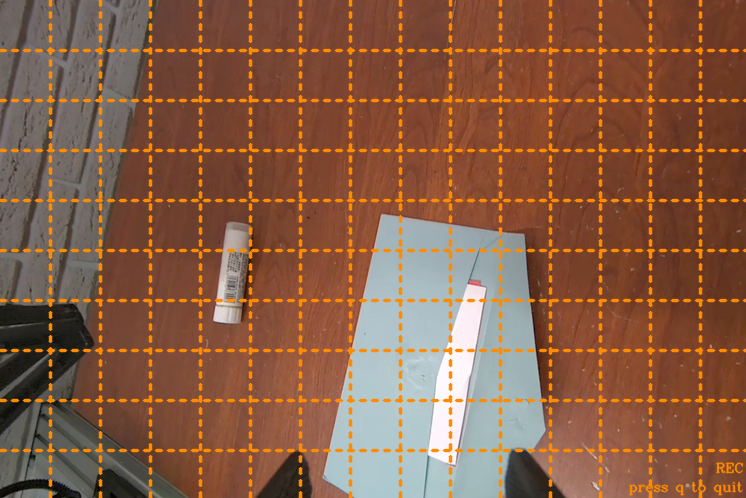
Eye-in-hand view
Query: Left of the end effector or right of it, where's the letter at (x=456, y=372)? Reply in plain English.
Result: I'm going with right.
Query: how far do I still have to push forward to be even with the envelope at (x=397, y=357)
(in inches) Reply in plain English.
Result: Around 6.3 inches to go.
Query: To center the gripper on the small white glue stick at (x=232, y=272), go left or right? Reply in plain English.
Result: Left, no doubt.
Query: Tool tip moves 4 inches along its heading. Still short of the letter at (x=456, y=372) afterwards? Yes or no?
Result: Yes
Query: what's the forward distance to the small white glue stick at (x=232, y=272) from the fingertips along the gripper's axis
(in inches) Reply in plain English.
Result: Around 10.0 inches forward.
